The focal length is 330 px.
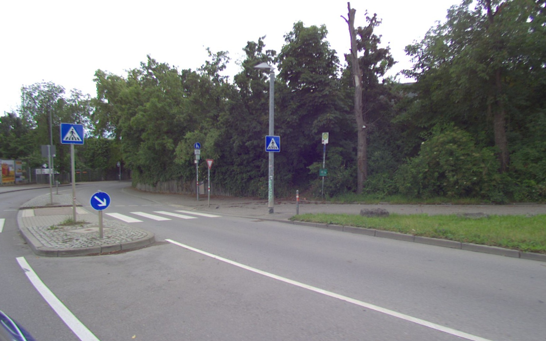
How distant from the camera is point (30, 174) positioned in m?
47.7

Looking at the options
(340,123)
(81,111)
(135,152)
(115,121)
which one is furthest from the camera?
(81,111)

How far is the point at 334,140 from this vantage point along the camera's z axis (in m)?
17.8

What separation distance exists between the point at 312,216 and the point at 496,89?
950 centimetres

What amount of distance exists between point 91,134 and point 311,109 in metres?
41.3

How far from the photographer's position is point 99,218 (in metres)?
13.6

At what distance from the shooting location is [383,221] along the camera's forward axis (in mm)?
9123

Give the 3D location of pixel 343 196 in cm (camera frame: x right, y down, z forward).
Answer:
(349, 126, 1607)

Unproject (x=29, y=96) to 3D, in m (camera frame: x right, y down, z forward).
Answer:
(-32.11, -9.49, 44.50)

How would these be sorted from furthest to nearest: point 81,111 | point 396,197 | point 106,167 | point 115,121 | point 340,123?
point 106,167 → point 81,111 → point 115,121 → point 340,123 → point 396,197

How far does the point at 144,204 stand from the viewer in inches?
868

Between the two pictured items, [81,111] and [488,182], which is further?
[81,111]

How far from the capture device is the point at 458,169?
13.8 m

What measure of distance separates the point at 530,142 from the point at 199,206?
16.6 meters

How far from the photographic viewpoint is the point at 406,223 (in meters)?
8.54

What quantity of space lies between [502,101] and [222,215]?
12317 millimetres

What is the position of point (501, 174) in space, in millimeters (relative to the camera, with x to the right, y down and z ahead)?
(9513, 152, 13418)

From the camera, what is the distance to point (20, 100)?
4537 centimetres

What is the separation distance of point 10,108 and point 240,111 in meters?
41.0

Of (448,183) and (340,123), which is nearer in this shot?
(448,183)

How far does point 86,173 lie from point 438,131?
6189 cm

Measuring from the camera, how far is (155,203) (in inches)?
875

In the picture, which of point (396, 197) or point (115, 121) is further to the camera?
point (115, 121)
